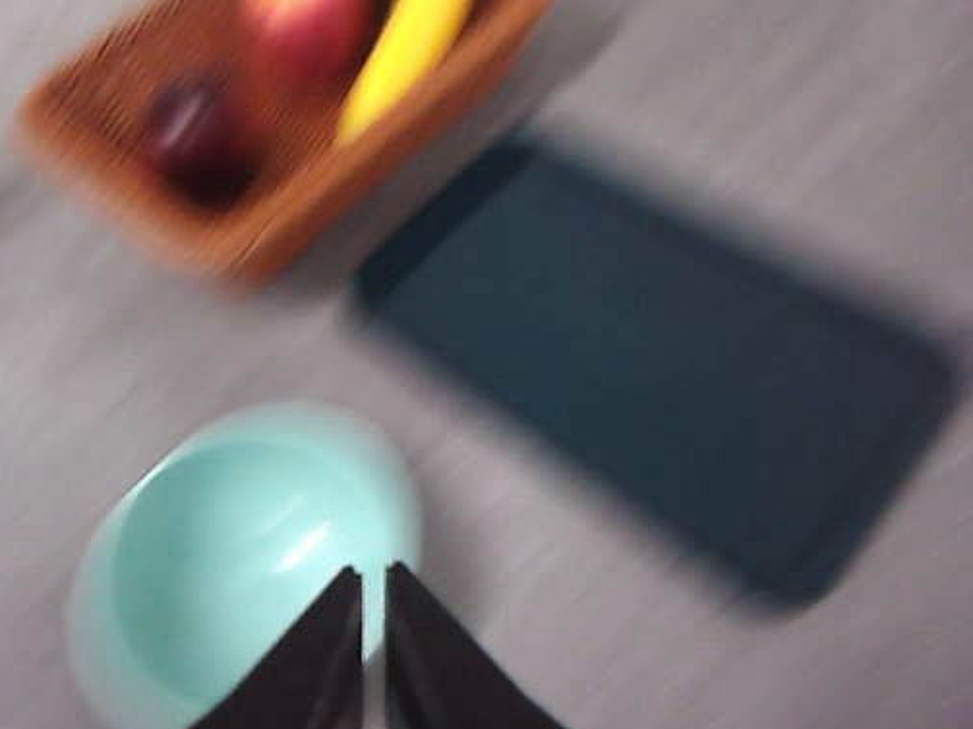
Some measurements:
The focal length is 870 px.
**how far is it the teal bowl at (242, 567) to the plum at (194, 124)**
236 mm

**how big is the tray lengthwise**
272 mm

**Find which of the plum and the teal bowl lies farther from the camera.**
the plum

**Say the depth of the tray.**
417 mm

